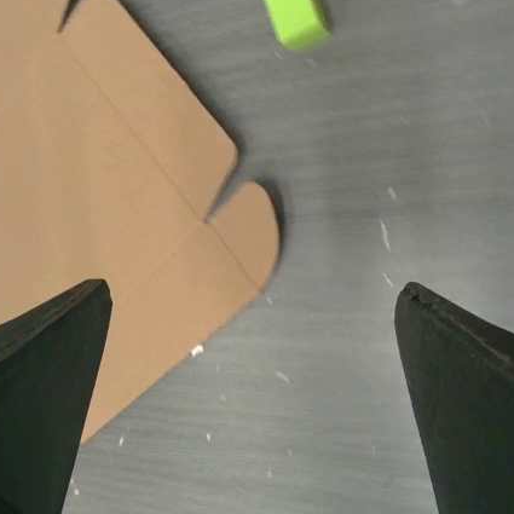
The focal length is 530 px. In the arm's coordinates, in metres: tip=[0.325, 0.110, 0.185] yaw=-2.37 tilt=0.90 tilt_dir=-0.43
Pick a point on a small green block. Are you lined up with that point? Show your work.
Small green block: pixel (298, 24)
Where the gripper would land if it went straight down: (374, 246)
Gap right in the picture ≈ -0.037 m
Gap up in the picture ≈ 0.123 m
Picture right, in the arm's axes = (cos(yaw), sin(yaw)) = (cos(-2.37), sin(-2.37)) = (-0.717, -0.697)
Picture up, in the arm's axes = (-sin(yaw), cos(yaw)) = (0.697, -0.717)
Move = gap right × picture right + gap up × picture up = -0.037 × (-0.717, -0.697) + 0.123 × (0.697, -0.717) = (0.112, -0.062) m
New position = tip + move = (0.325, 0.110) + (0.112, -0.062) = (0.437, 0.048) m
Length of the move = √(0.112² + (-0.062)²) = 0.128 m
Lined up (within 0.02 m)? 0.128 ≥ 0.02, so no
